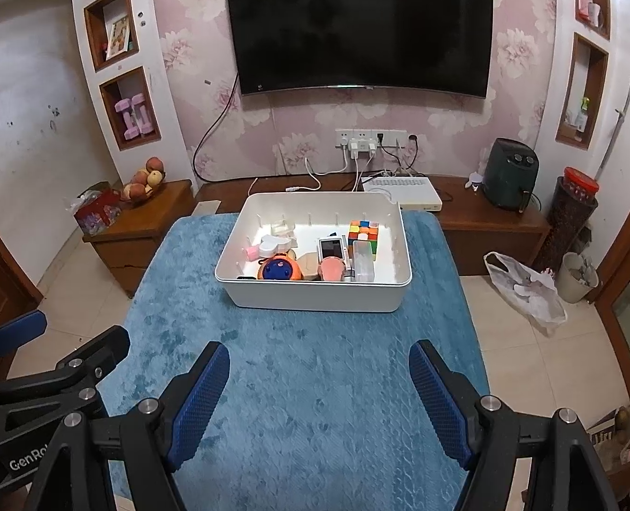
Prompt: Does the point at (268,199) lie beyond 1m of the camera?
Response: nope

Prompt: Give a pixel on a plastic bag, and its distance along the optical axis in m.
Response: (524,288), 1.175m

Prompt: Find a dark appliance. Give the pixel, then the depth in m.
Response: (512,179), 1.039m

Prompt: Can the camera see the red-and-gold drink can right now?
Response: nope

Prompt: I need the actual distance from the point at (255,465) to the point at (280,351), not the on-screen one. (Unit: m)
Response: 0.185

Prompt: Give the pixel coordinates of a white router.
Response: (403,191)

